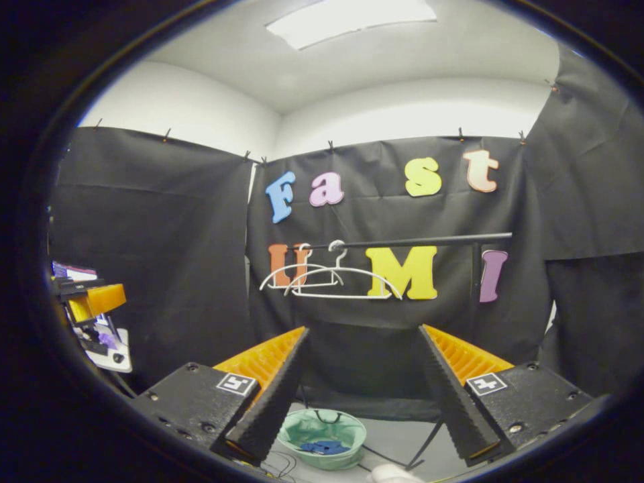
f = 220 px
Along the camera's viewing axis, the point at (286, 368) is 9.5 centimeters out.
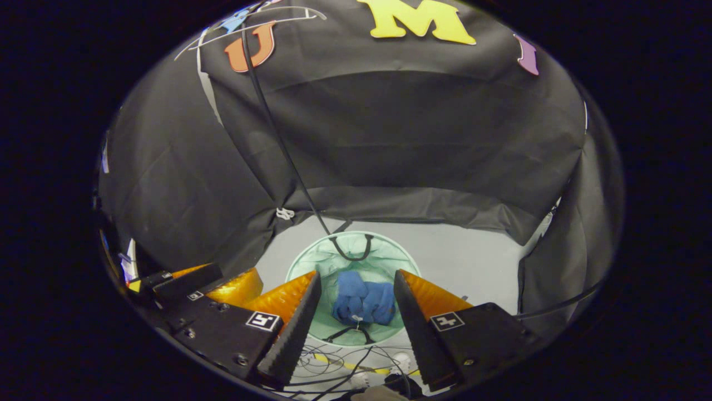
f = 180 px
Along the camera's viewing axis, the point at (443, 317) is 7.2 centimeters out.
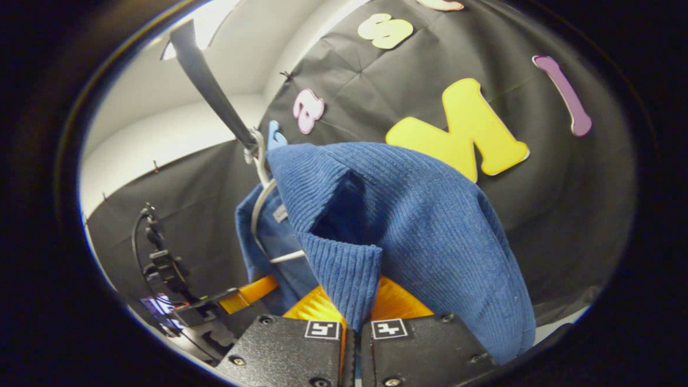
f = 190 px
Along the camera's viewing axis, the point at (461, 125) is 39.1 centimeters out.
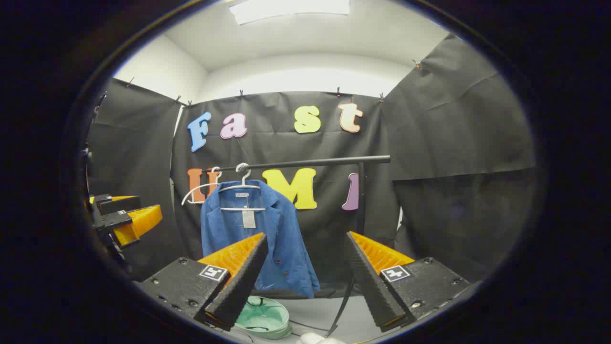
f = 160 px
Along the camera's viewing axis, the point at (362, 147) is 101.5 centimeters out.
